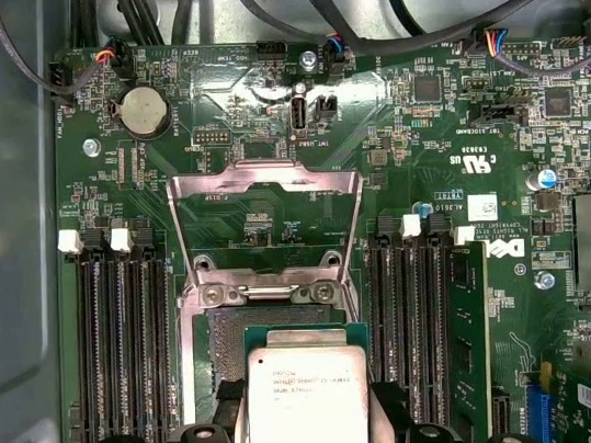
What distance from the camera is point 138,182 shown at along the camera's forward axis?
7.32 inches

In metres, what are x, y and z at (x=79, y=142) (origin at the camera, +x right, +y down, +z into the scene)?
(-0.094, -0.035, 0.185)

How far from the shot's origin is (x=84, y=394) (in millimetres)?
180

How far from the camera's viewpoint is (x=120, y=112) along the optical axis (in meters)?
0.180

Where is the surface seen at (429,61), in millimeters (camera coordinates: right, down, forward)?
(59, -71, 194)

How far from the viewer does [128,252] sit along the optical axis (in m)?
0.177

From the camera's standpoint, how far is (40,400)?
0.169m

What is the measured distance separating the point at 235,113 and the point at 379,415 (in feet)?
0.432

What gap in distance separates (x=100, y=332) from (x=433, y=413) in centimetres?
14.7

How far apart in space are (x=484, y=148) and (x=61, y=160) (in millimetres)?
185

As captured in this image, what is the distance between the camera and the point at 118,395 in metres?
0.180

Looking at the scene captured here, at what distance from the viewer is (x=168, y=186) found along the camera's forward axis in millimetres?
185

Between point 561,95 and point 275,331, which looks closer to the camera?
point 275,331

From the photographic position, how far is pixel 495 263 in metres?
0.192

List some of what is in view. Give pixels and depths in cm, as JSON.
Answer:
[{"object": "green board", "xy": [131, 189], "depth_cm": 18.6}, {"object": "cpu", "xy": [308, 393], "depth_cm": 14.5}]

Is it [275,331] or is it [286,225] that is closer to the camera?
[275,331]

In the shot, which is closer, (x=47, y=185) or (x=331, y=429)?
(x=331, y=429)

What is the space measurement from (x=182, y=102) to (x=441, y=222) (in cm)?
12.0
